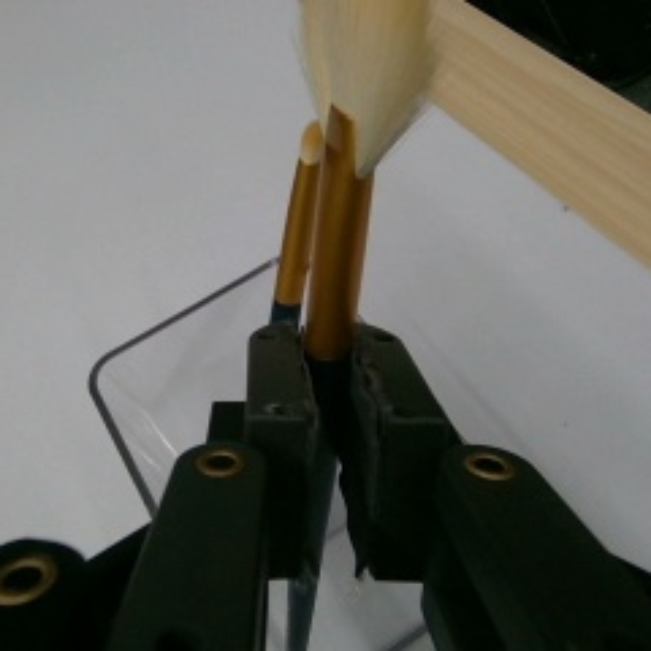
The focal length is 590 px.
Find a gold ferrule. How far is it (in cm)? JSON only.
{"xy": [345, 191], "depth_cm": 8.7}
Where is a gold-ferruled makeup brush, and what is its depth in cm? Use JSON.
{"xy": [291, 269], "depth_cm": 12.6}
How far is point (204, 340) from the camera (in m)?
0.152
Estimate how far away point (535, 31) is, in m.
1.332
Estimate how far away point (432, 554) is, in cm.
7.3
